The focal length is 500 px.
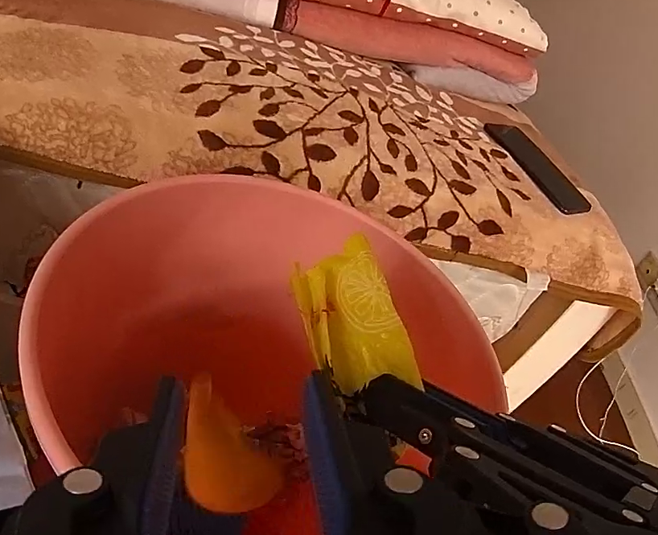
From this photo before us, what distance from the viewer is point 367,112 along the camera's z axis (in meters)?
0.454

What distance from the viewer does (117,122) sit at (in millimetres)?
323

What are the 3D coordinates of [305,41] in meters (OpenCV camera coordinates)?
(-0.021, -0.267, 0.544)

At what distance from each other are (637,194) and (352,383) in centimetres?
145.8

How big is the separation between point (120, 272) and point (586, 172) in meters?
1.612

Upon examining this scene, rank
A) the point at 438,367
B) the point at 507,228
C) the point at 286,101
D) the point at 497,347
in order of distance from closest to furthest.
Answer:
the point at 438,367 < the point at 286,101 < the point at 507,228 < the point at 497,347

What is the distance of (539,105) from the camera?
1.720 metres

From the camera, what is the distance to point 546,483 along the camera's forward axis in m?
0.106

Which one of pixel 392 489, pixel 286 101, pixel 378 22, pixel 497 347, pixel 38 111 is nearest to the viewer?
pixel 392 489

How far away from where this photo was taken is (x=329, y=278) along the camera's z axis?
0.198 meters

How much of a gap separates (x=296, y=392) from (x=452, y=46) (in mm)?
461

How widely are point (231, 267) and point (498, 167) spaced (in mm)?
336

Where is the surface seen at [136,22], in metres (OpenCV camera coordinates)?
(-0.180, -0.242, 0.416)

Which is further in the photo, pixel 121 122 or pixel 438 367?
pixel 121 122

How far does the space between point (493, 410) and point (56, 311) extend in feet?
0.673

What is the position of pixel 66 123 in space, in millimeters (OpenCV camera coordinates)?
(-184, -104, 307)

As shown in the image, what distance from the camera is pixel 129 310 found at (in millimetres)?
271

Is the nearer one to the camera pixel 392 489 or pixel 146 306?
pixel 392 489

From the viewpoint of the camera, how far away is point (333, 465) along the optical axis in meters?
0.085

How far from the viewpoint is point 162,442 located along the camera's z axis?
0.089 m

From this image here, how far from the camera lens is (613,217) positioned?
1.359 m

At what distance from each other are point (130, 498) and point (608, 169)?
165.8 cm
